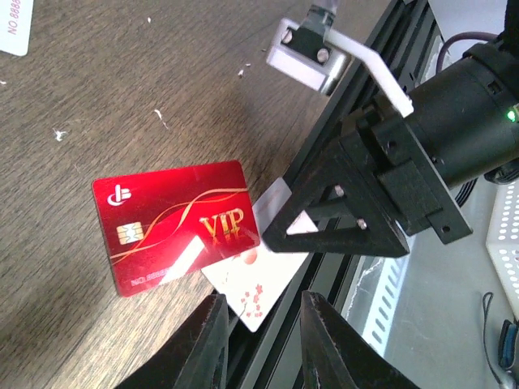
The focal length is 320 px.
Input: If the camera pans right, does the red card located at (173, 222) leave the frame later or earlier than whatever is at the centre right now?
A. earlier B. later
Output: A.
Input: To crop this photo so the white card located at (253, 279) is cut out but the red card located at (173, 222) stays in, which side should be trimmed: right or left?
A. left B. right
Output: B.
